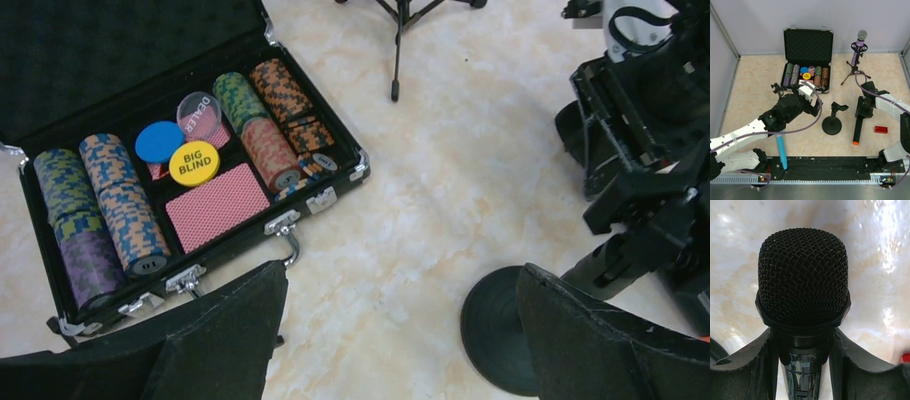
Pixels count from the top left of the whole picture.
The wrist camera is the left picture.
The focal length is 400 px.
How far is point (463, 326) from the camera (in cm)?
34.5
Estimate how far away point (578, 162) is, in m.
0.396
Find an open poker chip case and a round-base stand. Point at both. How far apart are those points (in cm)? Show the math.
Open poker chip case: pixel (323, 198), depth ~ 36.9 cm
Round-base stand: pixel (489, 324), depth ~ 33.7 cm
Difference in the image plane ~ 18.1 cm
Depth difference = 36.9 - 33.7 = 3.2 cm
Distance = sqrt(difference in the image plane**2 + depth difference**2) = sqrt(18.1**2 + 3.2**2) = 18.4 cm
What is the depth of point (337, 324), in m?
0.358
